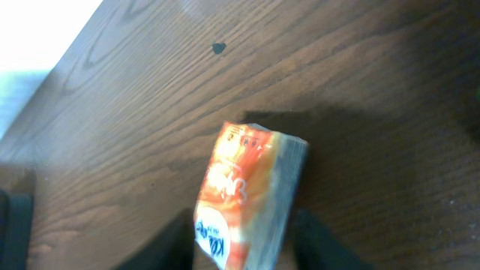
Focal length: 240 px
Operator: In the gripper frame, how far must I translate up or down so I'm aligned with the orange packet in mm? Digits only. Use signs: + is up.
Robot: +6
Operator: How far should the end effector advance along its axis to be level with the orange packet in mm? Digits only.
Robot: 7
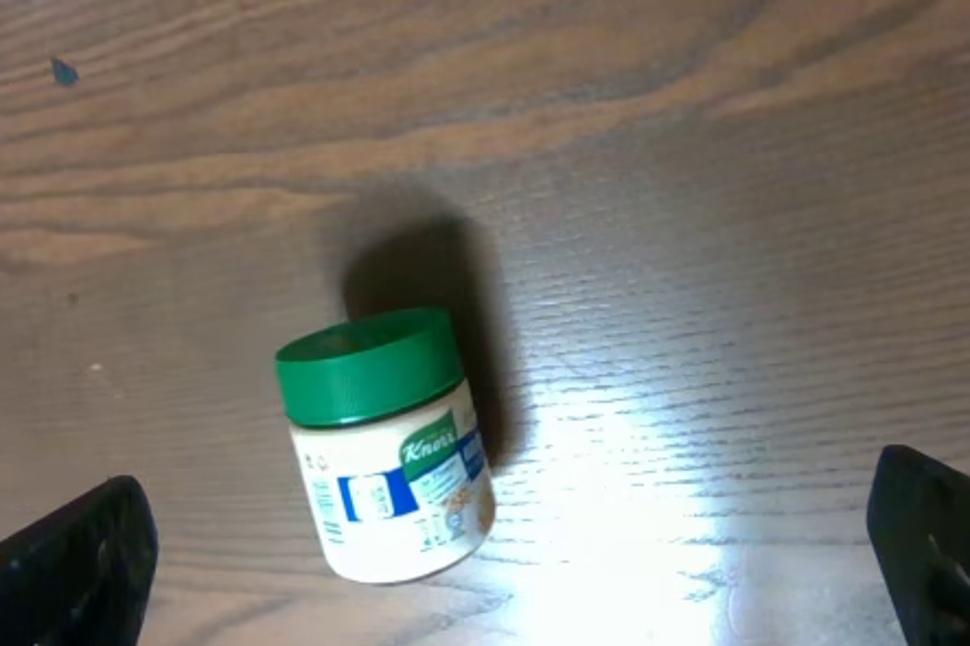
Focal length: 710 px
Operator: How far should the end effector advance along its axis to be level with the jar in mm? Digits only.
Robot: 121
